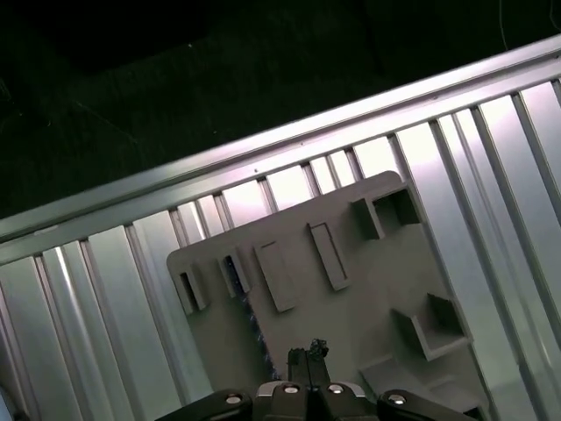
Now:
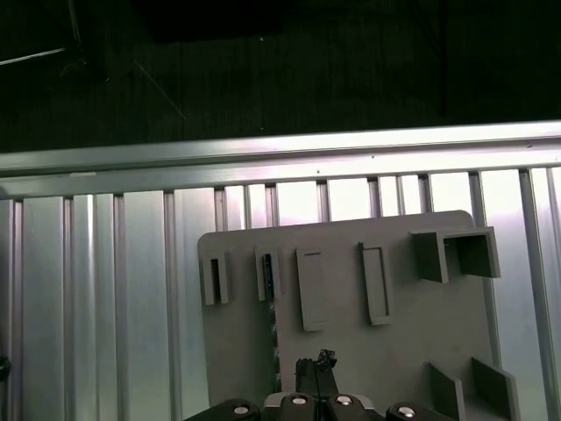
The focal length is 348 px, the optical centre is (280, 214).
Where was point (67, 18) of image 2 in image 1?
out of view
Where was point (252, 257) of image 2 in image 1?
[215, 262]
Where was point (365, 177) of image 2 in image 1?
[298, 164]
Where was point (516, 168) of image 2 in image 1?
[426, 121]
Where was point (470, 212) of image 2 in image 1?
[396, 170]
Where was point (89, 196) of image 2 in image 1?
[57, 249]
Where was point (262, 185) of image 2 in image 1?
[210, 196]
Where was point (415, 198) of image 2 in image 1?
[346, 171]
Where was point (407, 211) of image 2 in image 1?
[342, 184]
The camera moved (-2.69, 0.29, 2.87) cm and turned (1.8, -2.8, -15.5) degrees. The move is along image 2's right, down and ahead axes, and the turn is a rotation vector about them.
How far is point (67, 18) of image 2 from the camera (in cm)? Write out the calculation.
Same point in image 1: out of view, so can't triangulate
Estimated depth ≈ 107.1 cm
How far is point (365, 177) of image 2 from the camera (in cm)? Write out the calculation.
Same point in image 1: (298, 164)
Lens distortion: small
Without the rotation = (298, 164) rotated by (-1.8, 2.8, 15.5) degrees = (326, 184)
Shift in x = 326 − 365 = -39 px
Pixels from centre = 326 − 280 = 46 px
Depth = (focal length × move right − pixels from centre × move ahead) ÷ shift = (348 × (-2.69) − 46 × 2.87) ÷ (-39) = (-936.12 − 132.02) ÷ (-39) = -1068.14 ÷ (-39) = 27.4 cm
